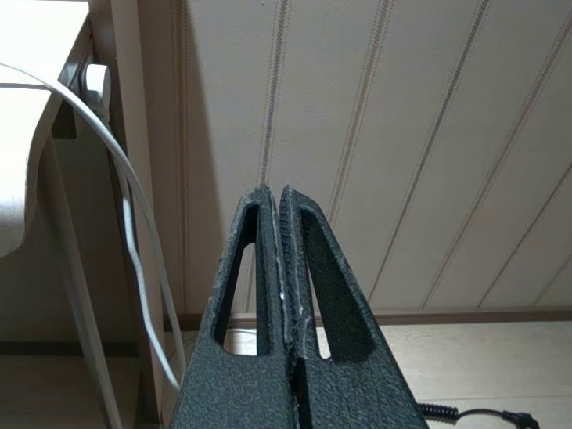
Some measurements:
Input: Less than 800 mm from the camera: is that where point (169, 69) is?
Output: Yes.
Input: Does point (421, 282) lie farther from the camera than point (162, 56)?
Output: Yes.
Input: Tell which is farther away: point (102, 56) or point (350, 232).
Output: point (350, 232)
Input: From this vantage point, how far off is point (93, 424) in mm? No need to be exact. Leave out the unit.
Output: 865
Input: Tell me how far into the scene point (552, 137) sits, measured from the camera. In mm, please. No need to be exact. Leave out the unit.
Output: 761
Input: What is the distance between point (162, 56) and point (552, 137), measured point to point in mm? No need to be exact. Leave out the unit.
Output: 554
